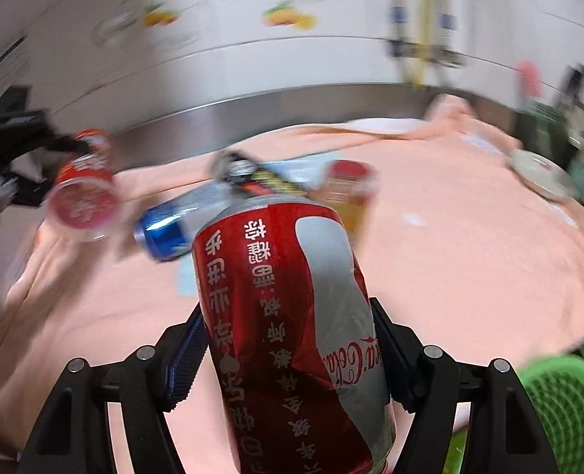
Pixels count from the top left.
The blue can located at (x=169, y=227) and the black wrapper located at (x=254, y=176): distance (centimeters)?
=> 11.4
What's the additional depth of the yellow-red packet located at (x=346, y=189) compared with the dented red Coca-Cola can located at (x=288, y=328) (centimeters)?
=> 17.5
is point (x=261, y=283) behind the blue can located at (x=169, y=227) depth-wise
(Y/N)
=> N
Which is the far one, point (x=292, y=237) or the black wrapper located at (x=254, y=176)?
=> black wrapper located at (x=254, y=176)
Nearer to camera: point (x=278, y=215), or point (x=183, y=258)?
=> point (x=278, y=215)
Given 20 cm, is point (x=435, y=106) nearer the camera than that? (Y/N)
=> N
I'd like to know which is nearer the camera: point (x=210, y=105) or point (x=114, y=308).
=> point (x=114, y=308)
